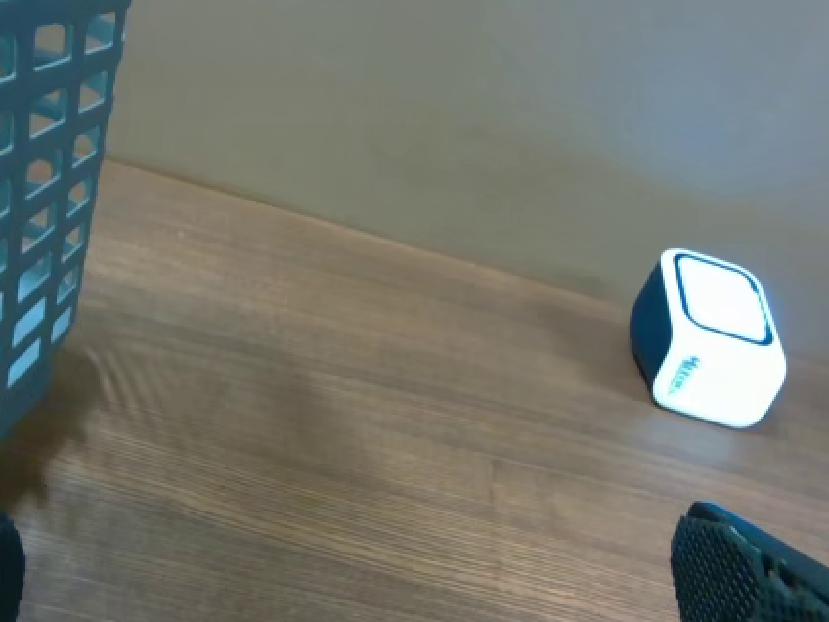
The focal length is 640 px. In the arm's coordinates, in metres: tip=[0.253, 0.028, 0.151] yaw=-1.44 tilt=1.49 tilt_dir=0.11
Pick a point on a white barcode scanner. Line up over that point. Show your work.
White barcode scanner: pixel (708, 353)
Where the gripper would land: below the picture
Error right in the picture ~ 0.293 m
Error up in the picture ~ 0.312 m
Picture right, in the arm's axes = (cos(yaw), sin(yaw)) = (cos(-1.44), sin(-1.44)) = (0.130, -0.991)
Picture up, in the arm's axes = (-sin(yaw), cos(yaw)) = (0.991, 0.130)
Move = error right * picture right + error up * picture up = 0.293 * (0.130, -0.991) + 0.312 * (0.991, 0.130) = (0.347, -0.250) m
New position = tip + move = (0.253, 0.028) + (0.347, -0.250) = (0.600, -0.222) m
Length of the move = sqrt(0.347**2 + (-0.250)**2) = 0.428 m
Already lined up (within 0.02 m)? 0.428 >= 0.02, so no
